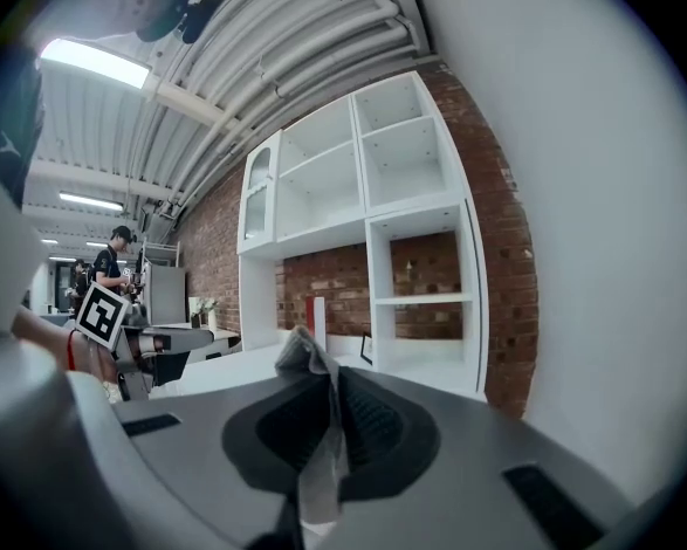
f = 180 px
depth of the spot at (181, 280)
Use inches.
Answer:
Approximately 77.4 inches.
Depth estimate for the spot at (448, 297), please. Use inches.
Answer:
Roughly 15.9 inches from the viewpoint.
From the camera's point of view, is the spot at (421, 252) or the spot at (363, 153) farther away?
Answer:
The spot at (421, 252) is further away.
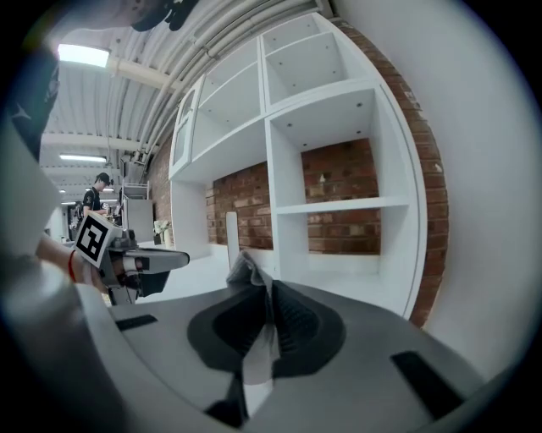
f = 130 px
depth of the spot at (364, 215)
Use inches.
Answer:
Approximately 17.4 inches.
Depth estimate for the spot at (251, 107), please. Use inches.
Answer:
Roughly 21.8 inches from the viewpoint.
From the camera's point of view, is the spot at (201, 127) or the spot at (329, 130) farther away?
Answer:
The spot at (201, 127) is further away.
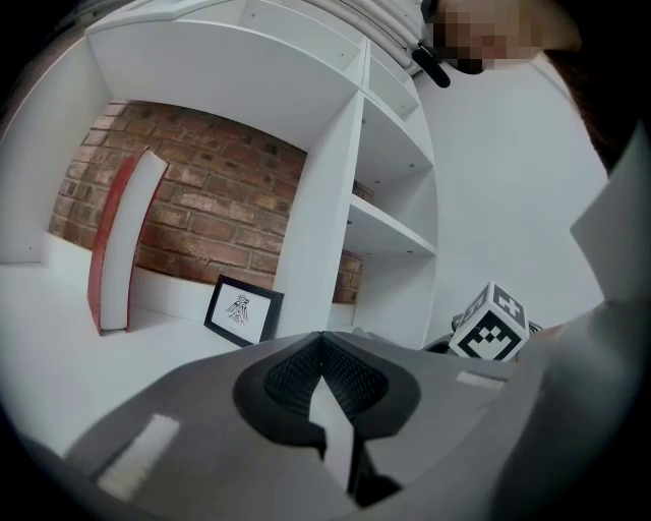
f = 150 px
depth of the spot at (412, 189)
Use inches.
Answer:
Approximately 15.0 inches.
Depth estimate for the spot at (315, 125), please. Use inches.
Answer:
Roughly 12.2 inches from the viewpoint.
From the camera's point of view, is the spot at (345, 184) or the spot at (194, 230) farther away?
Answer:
The spot at (194, 230) is further away.
